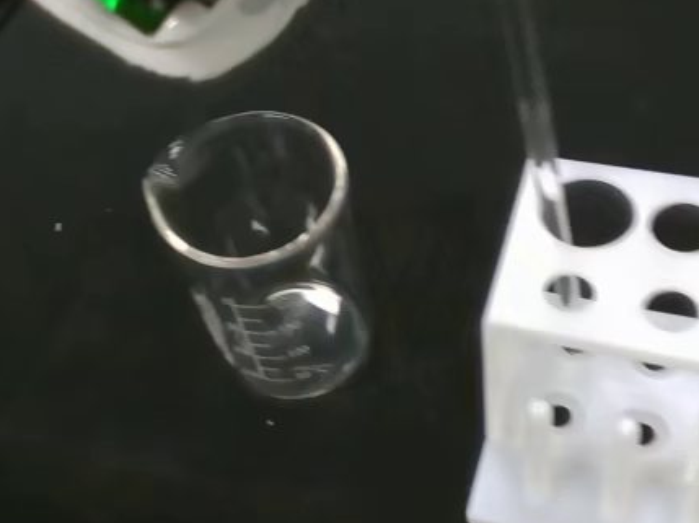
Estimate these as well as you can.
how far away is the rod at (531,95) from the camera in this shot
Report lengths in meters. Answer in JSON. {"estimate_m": 0.471}
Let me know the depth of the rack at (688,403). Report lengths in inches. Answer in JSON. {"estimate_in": 14.4}
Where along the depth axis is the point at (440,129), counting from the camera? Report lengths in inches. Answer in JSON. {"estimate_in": 18.6}
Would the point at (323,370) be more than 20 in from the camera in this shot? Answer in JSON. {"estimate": false}
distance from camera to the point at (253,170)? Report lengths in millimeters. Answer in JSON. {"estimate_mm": 369}
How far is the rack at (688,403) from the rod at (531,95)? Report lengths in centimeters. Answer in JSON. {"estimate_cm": 17.2}
